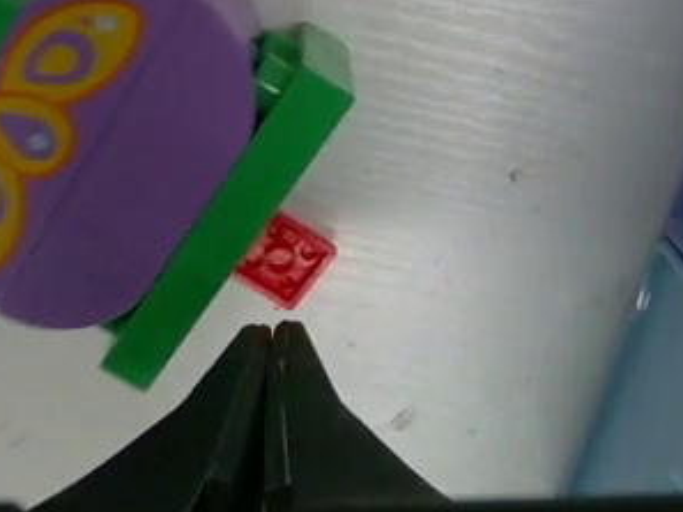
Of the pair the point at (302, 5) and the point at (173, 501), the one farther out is the point at (302, 5).
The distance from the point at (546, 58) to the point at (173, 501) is 11 centimeters.
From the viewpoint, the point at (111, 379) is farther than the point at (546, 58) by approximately 3 centimeters.
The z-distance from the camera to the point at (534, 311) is 19 centimeters.
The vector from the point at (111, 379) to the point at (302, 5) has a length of 9 centimeters.
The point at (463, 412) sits 20 centimeters from the camera.
